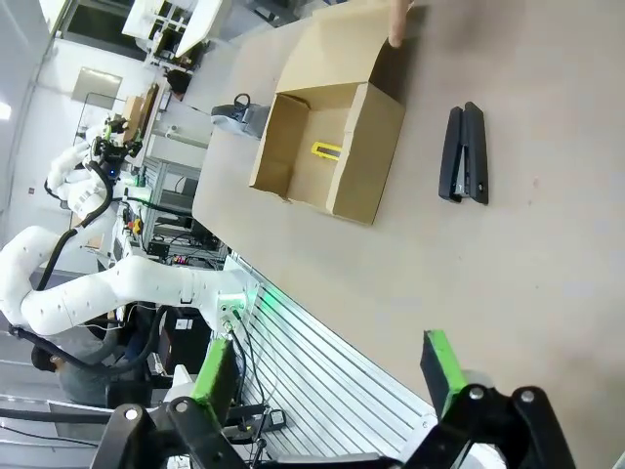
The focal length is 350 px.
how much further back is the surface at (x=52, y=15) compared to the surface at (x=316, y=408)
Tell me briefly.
About 286.8 cm.

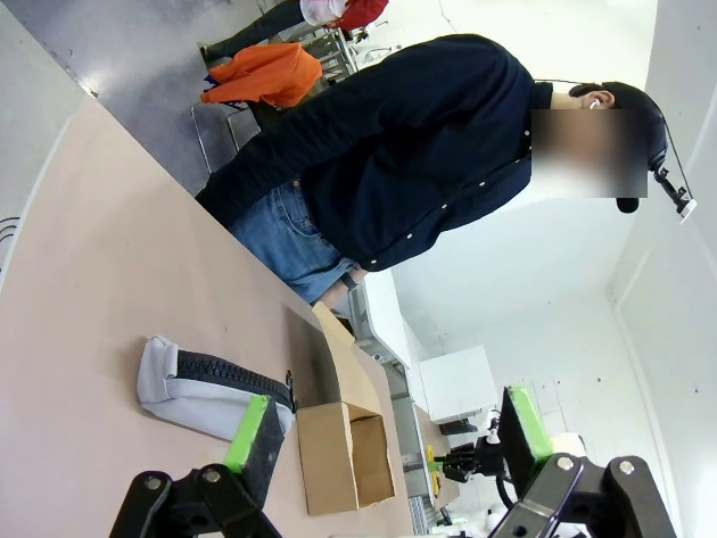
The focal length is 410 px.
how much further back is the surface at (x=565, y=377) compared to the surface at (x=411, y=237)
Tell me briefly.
About 231.9 cm.

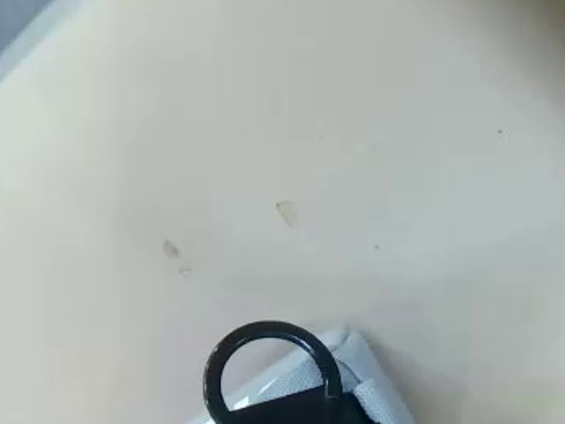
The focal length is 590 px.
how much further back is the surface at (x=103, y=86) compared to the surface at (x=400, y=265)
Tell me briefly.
About 7.4 cm.

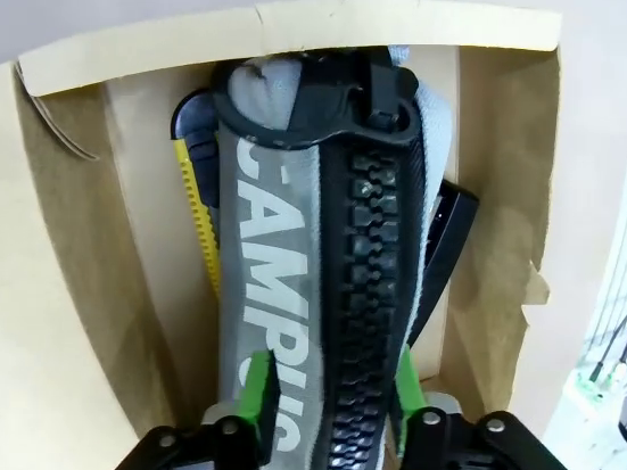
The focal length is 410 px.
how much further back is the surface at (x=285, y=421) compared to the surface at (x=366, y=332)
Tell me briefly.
About 2.6 cm.

